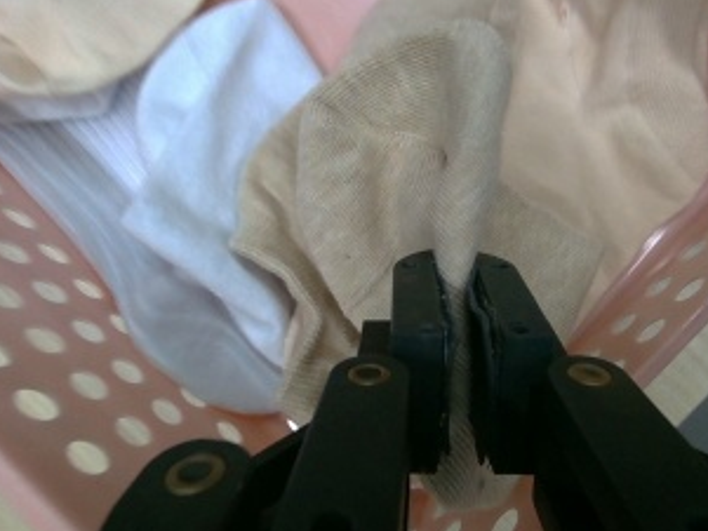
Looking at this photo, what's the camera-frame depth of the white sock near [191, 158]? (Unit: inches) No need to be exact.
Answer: 6 in
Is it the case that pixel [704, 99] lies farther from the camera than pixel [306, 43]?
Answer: no
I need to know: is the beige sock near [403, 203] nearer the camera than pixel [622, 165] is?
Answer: yes
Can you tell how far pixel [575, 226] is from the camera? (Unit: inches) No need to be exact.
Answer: 6 in
